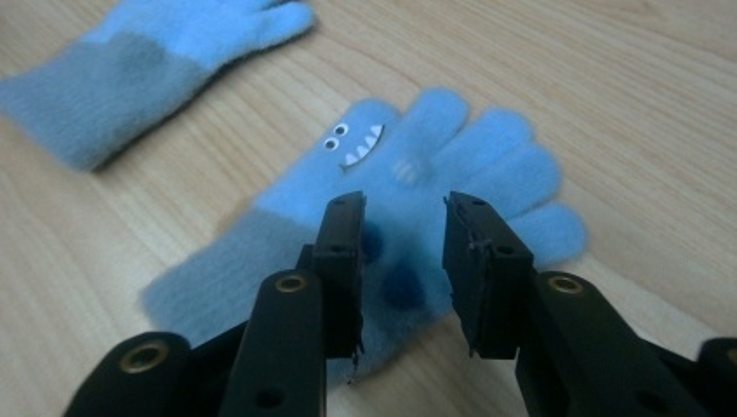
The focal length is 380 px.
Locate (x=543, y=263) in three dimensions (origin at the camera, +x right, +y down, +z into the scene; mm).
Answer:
(46, 15, 100)

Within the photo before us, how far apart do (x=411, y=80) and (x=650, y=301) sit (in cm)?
11.4

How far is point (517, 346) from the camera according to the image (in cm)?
7.4

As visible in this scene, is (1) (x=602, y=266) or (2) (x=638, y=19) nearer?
(1) (x=602, y=266)

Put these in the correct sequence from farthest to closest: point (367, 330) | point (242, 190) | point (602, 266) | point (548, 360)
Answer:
point (242, 190) → point (602, 266) → point (367, 330) → point (548, 360)

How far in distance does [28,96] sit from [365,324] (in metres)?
0.154

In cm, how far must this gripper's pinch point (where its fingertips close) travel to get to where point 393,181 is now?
1.5

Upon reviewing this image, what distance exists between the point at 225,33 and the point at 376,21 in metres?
0.067

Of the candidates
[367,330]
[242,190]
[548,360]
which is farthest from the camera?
[242,190]

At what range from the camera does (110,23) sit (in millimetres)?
163

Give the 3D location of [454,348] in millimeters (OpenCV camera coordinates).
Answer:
(26, 42, 114)

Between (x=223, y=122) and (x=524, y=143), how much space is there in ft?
0.382

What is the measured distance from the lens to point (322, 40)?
16.8 cm

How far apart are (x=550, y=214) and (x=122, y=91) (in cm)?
16.0

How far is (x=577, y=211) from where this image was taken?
0.128m

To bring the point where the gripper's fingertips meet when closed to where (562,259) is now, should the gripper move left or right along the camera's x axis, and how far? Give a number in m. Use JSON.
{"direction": "right", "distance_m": 0.047}

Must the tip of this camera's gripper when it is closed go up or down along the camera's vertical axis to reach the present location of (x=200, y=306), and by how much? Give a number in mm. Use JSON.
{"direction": "down", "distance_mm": 20}

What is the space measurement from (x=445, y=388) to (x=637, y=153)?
10.7 cm

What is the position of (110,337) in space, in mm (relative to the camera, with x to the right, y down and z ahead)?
(-84, 43, 123)

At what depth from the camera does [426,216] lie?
0.354ft

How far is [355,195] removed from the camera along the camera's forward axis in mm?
97

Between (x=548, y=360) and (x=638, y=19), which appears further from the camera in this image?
(x=638, y=19)

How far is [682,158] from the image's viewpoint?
13.3 centimetres

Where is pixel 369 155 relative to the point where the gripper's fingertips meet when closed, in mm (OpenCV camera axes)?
(-8, -24, 13)

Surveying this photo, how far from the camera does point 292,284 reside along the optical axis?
0.072 meters

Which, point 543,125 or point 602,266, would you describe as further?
point 543,125

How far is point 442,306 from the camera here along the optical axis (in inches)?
3.84
